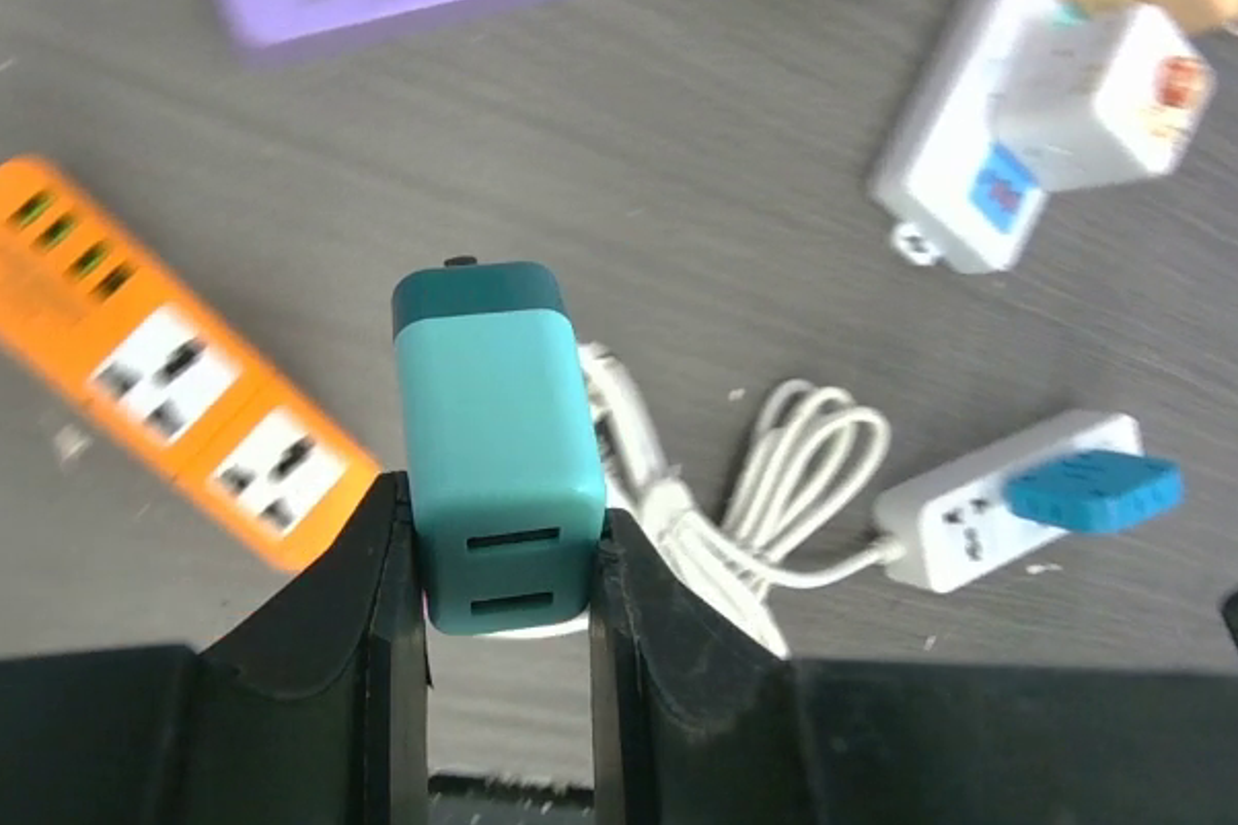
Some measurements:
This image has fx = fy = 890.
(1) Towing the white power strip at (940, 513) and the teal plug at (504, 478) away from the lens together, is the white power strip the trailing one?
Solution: no
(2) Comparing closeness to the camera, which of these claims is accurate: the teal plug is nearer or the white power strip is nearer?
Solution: the teal plug is nearer
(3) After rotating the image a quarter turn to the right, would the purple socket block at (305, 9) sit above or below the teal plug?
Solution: above
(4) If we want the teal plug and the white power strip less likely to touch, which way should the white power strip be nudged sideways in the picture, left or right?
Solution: right
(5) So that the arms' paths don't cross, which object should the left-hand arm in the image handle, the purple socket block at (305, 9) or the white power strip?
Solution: the purple socket block
